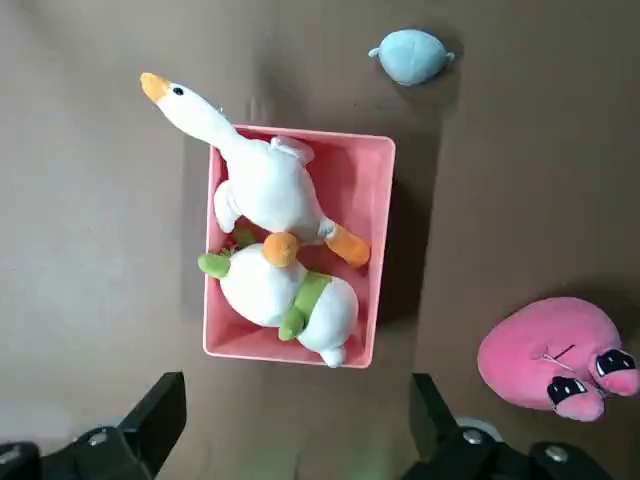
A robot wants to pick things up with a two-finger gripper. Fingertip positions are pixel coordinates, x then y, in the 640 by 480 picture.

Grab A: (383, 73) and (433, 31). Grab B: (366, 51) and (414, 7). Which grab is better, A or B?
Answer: A

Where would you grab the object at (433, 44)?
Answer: [[393, 82], [429, 29]]

